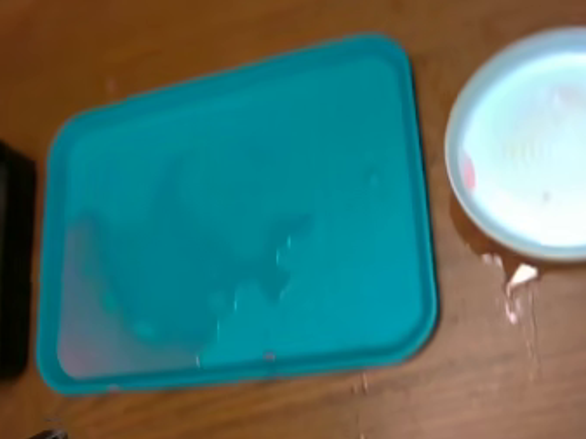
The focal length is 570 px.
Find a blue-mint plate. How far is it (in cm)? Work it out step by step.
Position in the image: (239, 269)
Opposite edges: (211, 75), (242, 379)
Span in the image = sqrt((242 - 211)^2 + (379 - 75)^2) = 306 px
Real span: about 30.8 cm
Depth = focal length * real span / span in the image = 570 * 30.8 / 306 = 57.4 cm
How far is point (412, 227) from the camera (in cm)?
48.2
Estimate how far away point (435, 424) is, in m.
0.440
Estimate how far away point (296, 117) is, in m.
0.547
